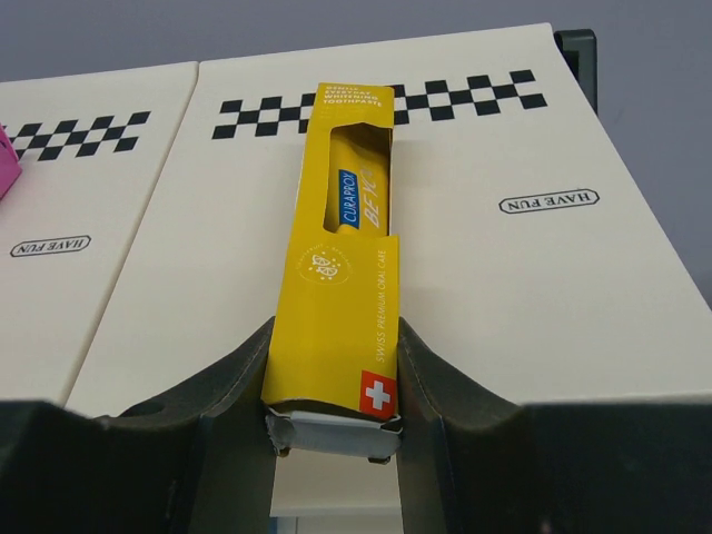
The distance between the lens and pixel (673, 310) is 15 centimetres.
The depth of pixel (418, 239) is 18 centimetres.
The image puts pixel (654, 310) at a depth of 15 centimetres.
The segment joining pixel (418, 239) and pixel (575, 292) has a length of 6 centimetres.
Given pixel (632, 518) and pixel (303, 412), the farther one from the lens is pixel (303, 412).
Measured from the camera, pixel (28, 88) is 30 centimetres away.
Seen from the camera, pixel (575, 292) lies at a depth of 16 centimetres.
